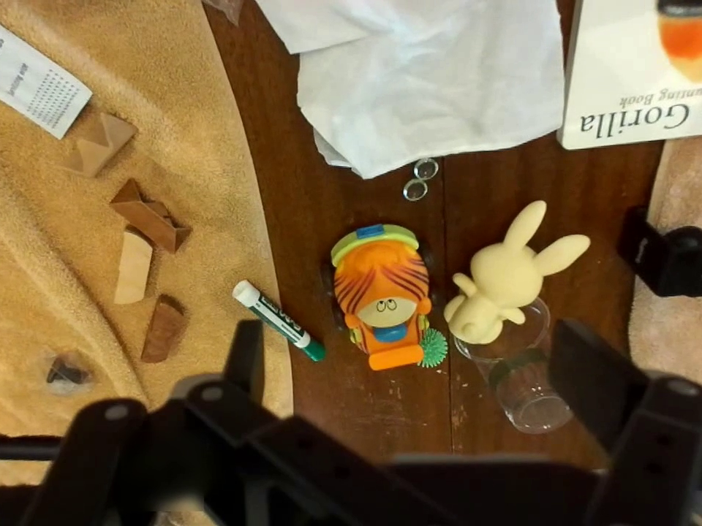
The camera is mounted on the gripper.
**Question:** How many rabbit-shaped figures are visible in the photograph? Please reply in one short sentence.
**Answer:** There is one rabbit-shaped figure.

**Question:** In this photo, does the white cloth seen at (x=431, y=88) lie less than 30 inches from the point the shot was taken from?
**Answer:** Yes.

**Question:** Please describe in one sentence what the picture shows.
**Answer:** The picture shows a dark wooden surface viewed from above, bearing cloths, a book, a marker, an orange-haired toy, a cream rabbit figure and a clear container, with parts of a black gripper in view.

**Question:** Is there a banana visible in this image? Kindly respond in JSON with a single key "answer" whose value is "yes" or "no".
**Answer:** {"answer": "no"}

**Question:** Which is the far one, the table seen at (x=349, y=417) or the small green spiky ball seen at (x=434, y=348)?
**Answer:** The table, I'd say.

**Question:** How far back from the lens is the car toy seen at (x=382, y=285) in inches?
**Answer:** It's 16.7 inches away.

